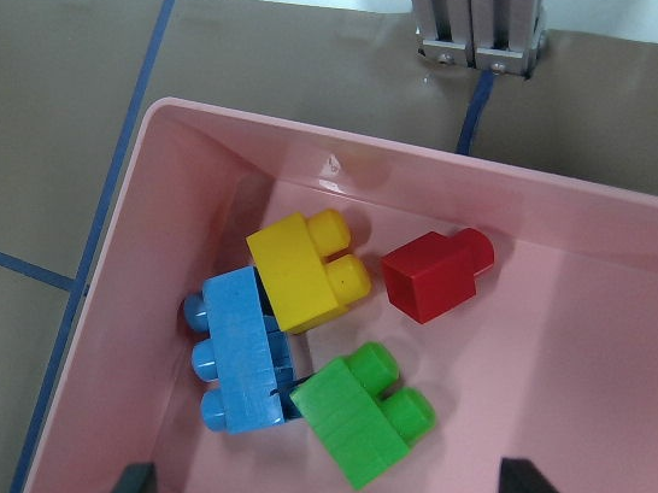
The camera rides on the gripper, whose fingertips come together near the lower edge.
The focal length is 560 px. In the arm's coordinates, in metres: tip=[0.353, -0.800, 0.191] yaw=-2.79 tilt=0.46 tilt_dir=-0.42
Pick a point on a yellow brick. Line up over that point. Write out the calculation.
Yellow brick: at (304, 271)
Going straight down, the gripper lands at: (401, 431)
Offset right in the picture ≈ -0.050 m
Offset up in the picture ≈ 0.091 m
Picture right, in the arm's axes = (cos(yaw), sin(yaw)) = (cos(-2.79), sin(-2.79)) = (-0.939, -0.344)
Picture up, in the arm's axes = (-sin(yaw), cos(yaw)) = (0.344, -0.939)
Move = offset right × picture right + offset up × picture up = -0.050 × (-0.939, -0.344) + 0.091 × (0.344, -0.939) = (0.078, -0.068) m
Target = tip + move = (0.353, -0.800) + (0.078, -0.068) = (0.431, -0.868) m
Length of the move = √(0.078² + (-0.068)²) = 0.103 m
Lined up already (within 0.02 m)? 0.103 ≥ 0.02, so no
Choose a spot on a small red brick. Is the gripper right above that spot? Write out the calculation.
Small red brick: at (435, 276)
Going straight down, the gripper lands at: (401, 431)
Offset right in the picture ≈ 0.025 m
Offset up in the picture ≈ 0.079 m
Picture right, in the arm's axes = (cos(yaw), sin(yaw)) = (cos(-2.79), sin(-2.79)) = (-0.939, -0.344)
Picture up, in the arm's axes = (-sin(yaw), cos(yaw)) = (0.344, -0.939)
Move = offset right × picture right + offset up × picture up = 0.025 × (-0.939, -0.344) + 0.079 × (0.344, -0.939) = (0.004, -0.083) m
Target = tip + move = (0.353, -0.800) + (0.004, -0.083) = (0.357, -0.883) m
Length of the move = √(0.004² + (-0.083)²) = 0.083 m
Lined up (within 0.02 m)? 0.083 ≥ 0.02, so no
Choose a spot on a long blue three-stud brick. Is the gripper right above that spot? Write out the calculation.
Long blue three-stud brick: at (242, 350)
Going straight down, the gripper lands at: (401, 431)
Offset right in the picture ≈ -0.090 m
Offset up in the picture ≈ 0.047 m
Picture right, in the arm's axes = (cos(yaw), sin(yaw)) = (cos(-2.79), sin(-2.79)) = (-0.939, -0.344)
Picture up, in the arm's axes = (-sin(yaw), cos(yaw)) = (0.344, -0.939)
Move = offset right × picture right + offset up × picture up = -0.090 × (-0.939, -0.344) + 0.047 × (0.344, -0.939) = (0.101, -0.013) m
Target = tip + move = (0.353, -0.800) + (0.101, -0.013) = (0.454, -0.813) m
Length of the move = √(0.101² + (-0.013)²) = 0.102 m
Lined up (within 0.02 m)? 0.102 ≥ 0.02, so no
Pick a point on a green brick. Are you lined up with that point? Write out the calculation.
Green brick: at (359, 418)
Going straight down, the gripper lands at: (401, 431)
Offset right in the picture ≈ -0.022 m
Offset up in the picture ≈ 0.007 m
Picture right, in the arm's axes = (cos(yaw), sin(yaw)) = (cos(-2.79), sin(-2.79)) = (-0.939, -0.344)
Picture up, in the arm's axes = (-sin(yaw), cos(yaw)) = (0.344, -0.939)
Move = offset right × picture right + offset up × picture up = -0.022 × (-0.939, -0.344) + 0.007 × (0.344, -0.939) = (0.023, 0.001) m
Target = tip + move = (0.353, -0.800) + (0.023, 0.001) = (0.376, -0.799) m
Length of the move = √(0.023² + 0.001²) = 0.023 m
Lined up (within 0.02 m)? 0.023 ≥ 0.02, so no
